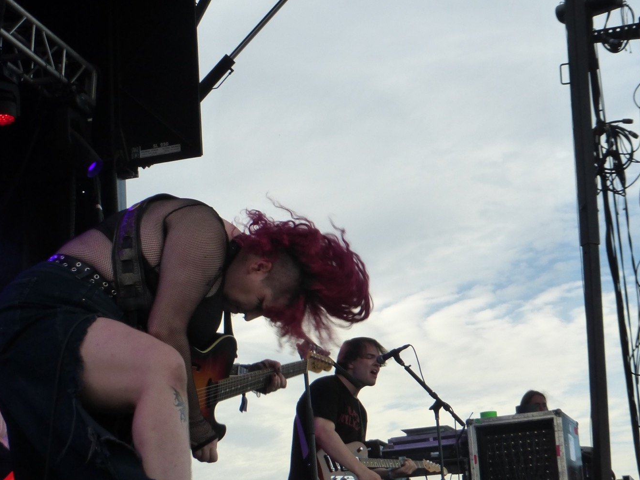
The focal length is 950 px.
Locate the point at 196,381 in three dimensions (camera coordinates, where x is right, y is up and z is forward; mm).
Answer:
(-371, -427, 2836)

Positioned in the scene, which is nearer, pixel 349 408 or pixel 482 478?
pixel 349 408

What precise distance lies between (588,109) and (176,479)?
2.18 m

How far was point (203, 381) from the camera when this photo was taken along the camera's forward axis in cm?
288

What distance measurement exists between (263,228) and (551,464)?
430cm

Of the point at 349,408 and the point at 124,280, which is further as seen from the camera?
the point at 349,408

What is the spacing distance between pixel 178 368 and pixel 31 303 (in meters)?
0.39

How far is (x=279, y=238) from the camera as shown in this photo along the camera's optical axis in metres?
2.33

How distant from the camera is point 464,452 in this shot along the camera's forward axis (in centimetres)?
648

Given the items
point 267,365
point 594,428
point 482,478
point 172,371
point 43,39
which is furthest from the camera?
point 482,478

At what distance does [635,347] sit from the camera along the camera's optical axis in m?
4.53

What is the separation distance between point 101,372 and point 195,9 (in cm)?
404

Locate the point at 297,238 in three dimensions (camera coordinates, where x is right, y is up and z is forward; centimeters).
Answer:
(-6, 0, 234)

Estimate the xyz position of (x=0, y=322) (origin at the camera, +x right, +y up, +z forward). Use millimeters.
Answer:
(-720, -186, 2100)

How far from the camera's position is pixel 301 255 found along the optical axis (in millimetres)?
2344

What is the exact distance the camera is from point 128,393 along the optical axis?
1.94 m

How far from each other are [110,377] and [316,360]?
2851 millimetres

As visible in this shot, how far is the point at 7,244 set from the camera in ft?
17.6

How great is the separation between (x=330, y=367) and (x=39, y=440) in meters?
3.06

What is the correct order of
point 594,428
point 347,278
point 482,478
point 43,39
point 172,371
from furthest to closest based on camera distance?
point 482,478
point 43,39
point 594,428
point 347,278
point 172,371

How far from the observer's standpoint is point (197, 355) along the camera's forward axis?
2.69 meters

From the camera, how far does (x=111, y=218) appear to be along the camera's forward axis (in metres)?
2.28
